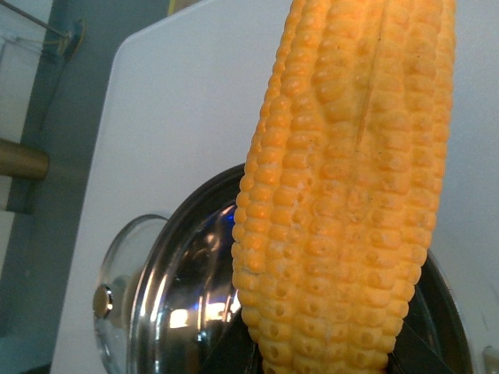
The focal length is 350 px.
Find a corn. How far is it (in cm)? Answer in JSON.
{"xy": [345, 212], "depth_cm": 6.9}
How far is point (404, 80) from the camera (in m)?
0.070
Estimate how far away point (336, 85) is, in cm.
7.1
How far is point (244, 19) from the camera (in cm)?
46.7
